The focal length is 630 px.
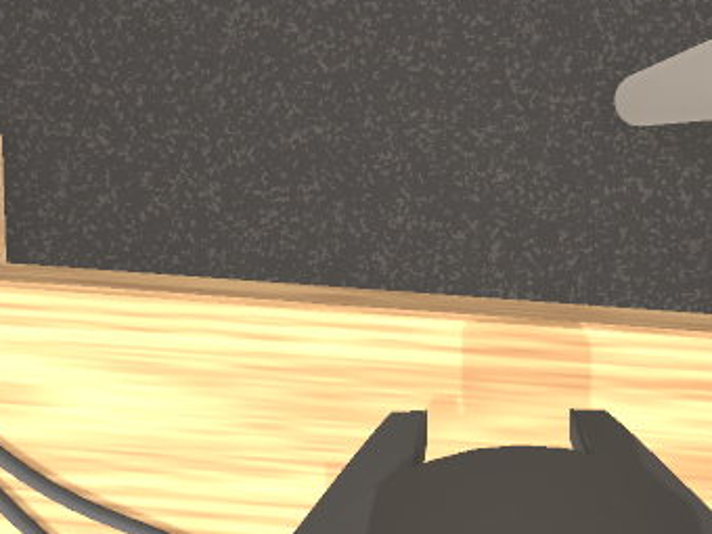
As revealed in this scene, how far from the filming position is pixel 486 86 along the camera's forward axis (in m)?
1.04

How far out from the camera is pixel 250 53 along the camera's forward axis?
3.661 feet

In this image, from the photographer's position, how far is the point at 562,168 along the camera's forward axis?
3.413ft

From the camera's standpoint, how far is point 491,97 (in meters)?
1.04

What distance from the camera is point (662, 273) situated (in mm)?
1038

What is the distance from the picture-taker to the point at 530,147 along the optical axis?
1045 millimetres

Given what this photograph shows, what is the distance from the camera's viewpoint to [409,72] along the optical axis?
3.491 ft

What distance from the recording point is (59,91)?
3.937 ft

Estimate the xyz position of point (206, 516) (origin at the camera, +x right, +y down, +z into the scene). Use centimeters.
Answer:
(-5.3, 9.4, 26.0)

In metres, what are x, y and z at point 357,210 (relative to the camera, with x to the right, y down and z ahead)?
(0.009, -0.101, 1.132)

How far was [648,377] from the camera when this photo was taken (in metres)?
0.21

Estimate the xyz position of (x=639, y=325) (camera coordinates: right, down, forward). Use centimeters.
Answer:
(10.3, 2.2, 21.4)
